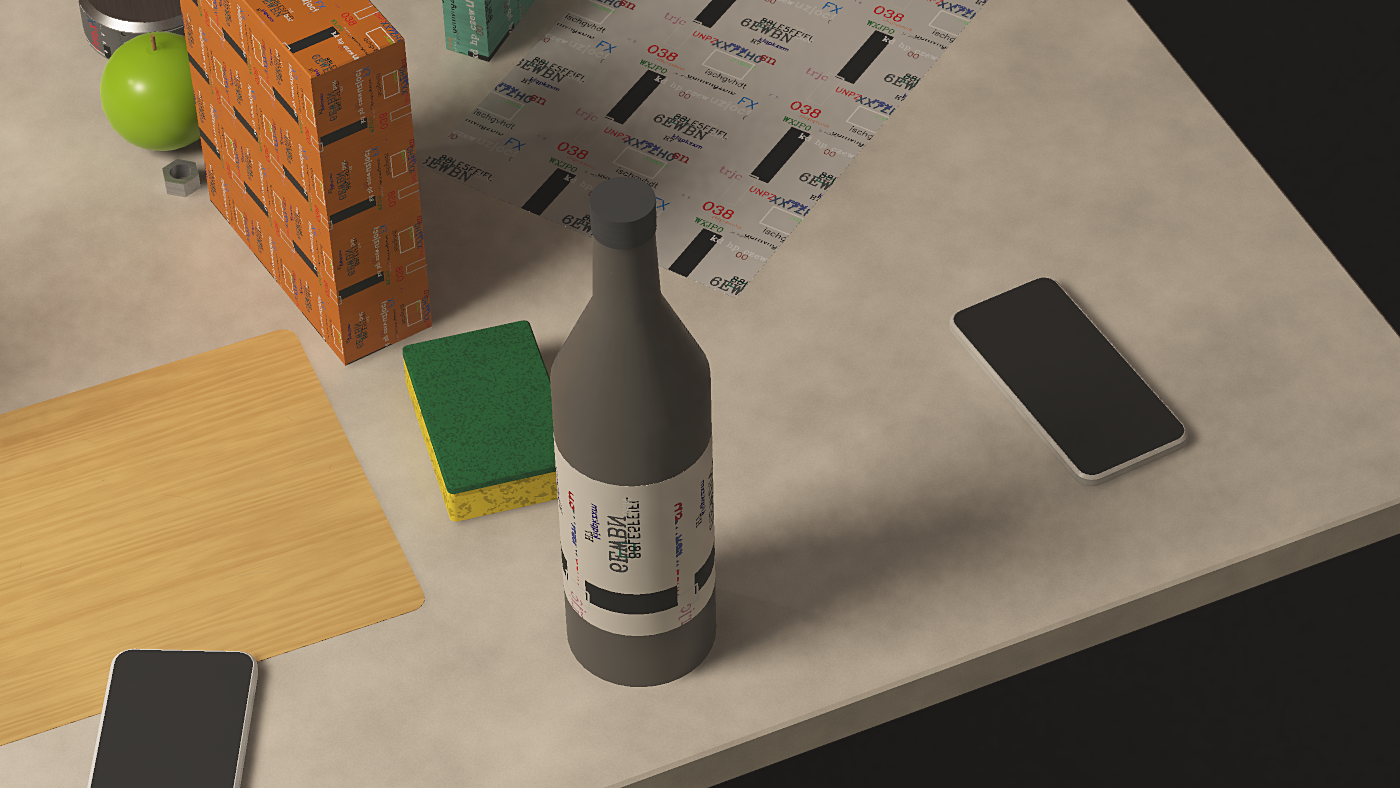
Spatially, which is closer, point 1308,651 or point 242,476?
point 242,476

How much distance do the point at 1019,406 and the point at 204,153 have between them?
47.9 centimetres

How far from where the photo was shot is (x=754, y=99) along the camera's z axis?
7.330 ft

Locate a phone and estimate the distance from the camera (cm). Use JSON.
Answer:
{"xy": [1068, 381], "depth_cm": 206.4}

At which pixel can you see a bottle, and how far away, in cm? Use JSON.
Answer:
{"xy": [634, 461], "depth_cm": 181.3}

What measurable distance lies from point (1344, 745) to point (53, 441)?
134.6cm

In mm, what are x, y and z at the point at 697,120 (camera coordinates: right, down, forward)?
(-1, -157, 2223)

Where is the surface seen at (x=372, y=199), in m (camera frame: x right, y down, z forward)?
(-0.171, -0.102, 2.021)

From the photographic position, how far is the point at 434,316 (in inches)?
83.36

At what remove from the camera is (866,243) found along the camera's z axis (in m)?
2.151

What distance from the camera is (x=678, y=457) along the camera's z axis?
1822 mm

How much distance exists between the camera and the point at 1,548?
200.5 centimetres

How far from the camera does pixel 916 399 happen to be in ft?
6.785

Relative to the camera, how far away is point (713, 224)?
2.163 meters

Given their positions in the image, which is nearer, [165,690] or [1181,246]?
[165,690]

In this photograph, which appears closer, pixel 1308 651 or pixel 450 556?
pixel 450 556

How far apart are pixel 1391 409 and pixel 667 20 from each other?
1.654ft

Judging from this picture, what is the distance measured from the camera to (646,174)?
219.2 cm

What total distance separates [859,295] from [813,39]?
0.214 metres
